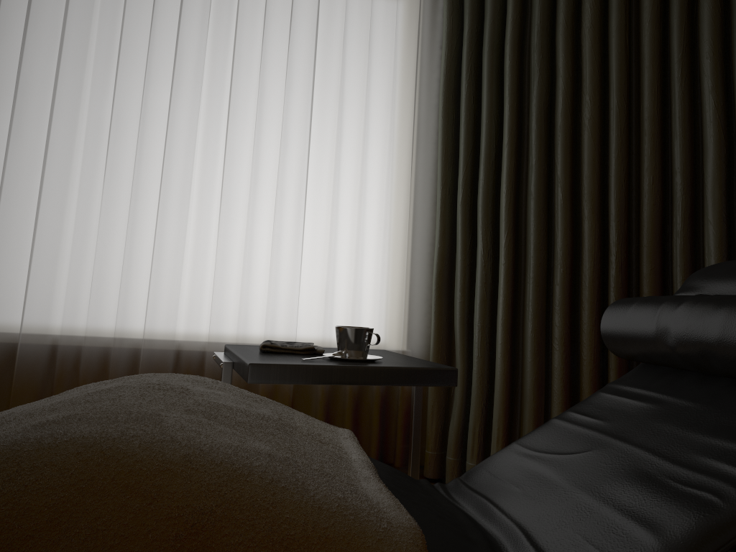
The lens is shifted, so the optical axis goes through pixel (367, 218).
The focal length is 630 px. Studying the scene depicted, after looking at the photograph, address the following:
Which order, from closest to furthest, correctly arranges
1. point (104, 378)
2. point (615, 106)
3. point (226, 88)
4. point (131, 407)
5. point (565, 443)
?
point (131, 407) → point (565, 443) → point (615, 106) → point (104, 378) → point (226, 88)

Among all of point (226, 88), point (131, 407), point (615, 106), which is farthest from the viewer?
point (226, 88)

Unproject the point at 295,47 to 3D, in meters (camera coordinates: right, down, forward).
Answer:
(-0.30, -0.70, 2.61)

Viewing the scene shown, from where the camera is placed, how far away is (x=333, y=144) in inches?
102

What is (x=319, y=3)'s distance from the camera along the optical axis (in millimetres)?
2649

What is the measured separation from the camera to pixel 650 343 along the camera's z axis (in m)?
1.17

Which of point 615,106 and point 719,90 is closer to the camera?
point 719,90

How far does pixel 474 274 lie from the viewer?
2.45m

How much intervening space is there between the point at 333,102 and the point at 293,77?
7.4 inches

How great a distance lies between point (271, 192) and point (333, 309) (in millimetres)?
529

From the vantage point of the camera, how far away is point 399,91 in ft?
8.80

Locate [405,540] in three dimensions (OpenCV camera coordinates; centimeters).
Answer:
(4, 35, 68)

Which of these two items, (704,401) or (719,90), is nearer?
(704,401)

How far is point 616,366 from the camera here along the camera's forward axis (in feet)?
6.84

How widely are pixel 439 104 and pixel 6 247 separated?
174 cm

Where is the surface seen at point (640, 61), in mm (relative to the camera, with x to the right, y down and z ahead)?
(947, -547, 2205)

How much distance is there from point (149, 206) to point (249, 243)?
41 cm

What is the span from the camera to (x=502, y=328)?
2257 mm

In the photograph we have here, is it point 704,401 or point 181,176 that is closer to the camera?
point 704,401

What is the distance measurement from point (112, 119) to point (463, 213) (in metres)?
1.40

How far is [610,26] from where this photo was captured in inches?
88.6

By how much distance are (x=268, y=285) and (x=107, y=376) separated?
2.21 ft

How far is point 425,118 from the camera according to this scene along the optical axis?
8.76 ft
